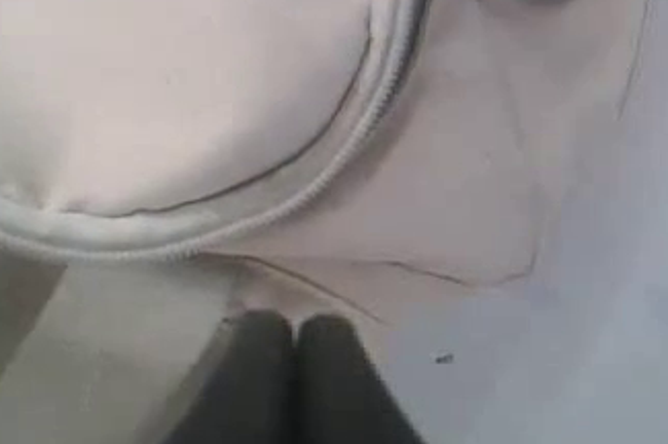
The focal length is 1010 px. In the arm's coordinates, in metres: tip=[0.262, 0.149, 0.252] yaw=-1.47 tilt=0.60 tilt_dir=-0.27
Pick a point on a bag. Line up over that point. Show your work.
Bag: pixel (95, 13)
Going straight down, the gripper lands at: (155, 358)
Gap right in the image ≈ -0.019 m
Gap up in the image ≈ 0.078 m
Image right, in the arm's axes = (cos(yaw), sin(yaw)) = (cos(-1.47), sin(-1.47)) = (0.101, -0.995)
Image up, in the arm's axes = (-sin(yaw), cos(yaw)) = (0.995, 0.101)
Move = gap right * image right + gap up * image up = -0.019 * (0.101, -0.995) + 0.078 * (0.995, 0.101) = (0.076, 0.027) m
Goal = tip + move = (0.262, 0.149) + (0.076, 0.027) = (0.338, 0.176) m
Length of the move = sqrt(0.076^2 + 0.027^2) = 0.081 m
Lined up before moving (within 0.02 m)? 0.081 >= 0.02, so no
